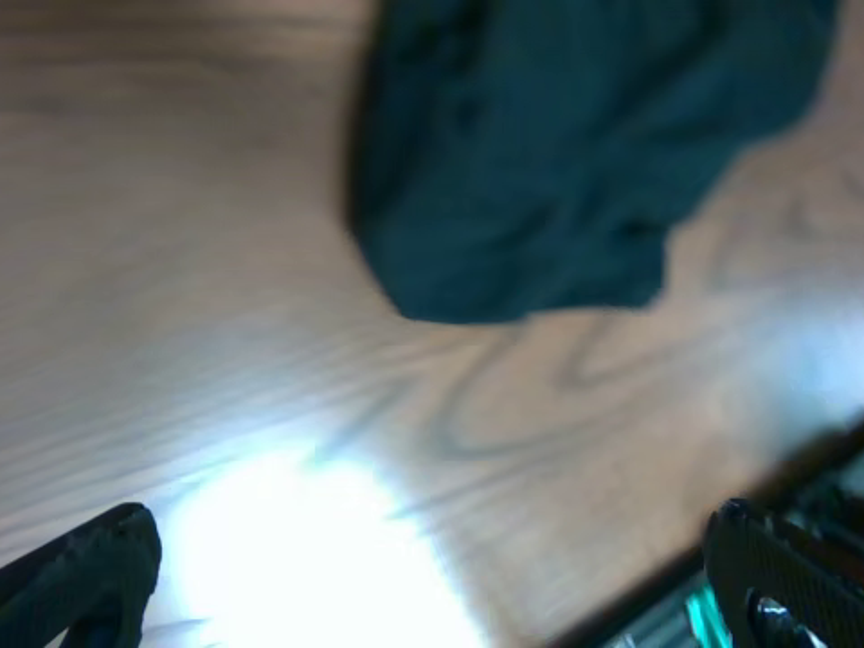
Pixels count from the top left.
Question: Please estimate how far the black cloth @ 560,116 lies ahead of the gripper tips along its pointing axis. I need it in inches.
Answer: around 11.6 inches

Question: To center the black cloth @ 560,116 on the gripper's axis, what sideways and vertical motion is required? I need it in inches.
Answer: right by 2.9 inches / up by 1.2 inches

